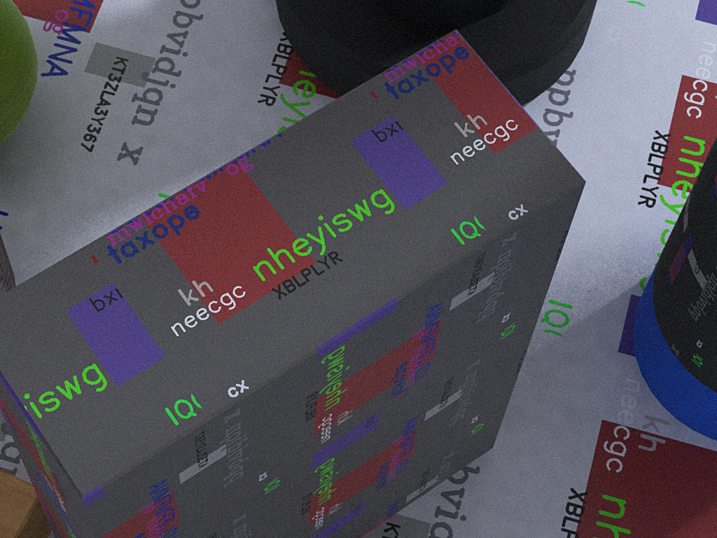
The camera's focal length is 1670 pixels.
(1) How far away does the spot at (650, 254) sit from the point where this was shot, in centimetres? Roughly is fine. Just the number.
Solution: 68
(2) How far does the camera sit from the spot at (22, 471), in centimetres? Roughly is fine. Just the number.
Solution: 63
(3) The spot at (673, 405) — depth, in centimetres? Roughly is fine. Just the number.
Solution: 65
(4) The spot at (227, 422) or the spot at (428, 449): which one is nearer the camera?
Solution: spot at (227, 422)
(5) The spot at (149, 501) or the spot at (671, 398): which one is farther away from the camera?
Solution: spot at (671, 398)
